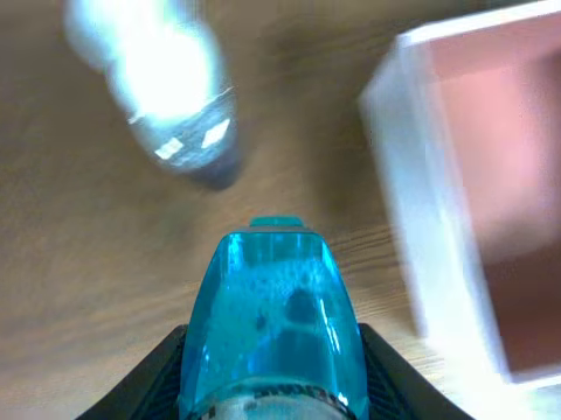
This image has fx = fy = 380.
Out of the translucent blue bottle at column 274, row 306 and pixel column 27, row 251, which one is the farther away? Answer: Pixel column 27, row 251.
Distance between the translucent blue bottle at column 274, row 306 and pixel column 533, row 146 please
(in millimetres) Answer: 303 millimeters.
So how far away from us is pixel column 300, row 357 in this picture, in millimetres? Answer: 69 millimeters.
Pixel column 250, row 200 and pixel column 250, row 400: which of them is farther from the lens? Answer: Pixel column 250, row 200.
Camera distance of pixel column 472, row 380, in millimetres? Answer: 275 millimeters.
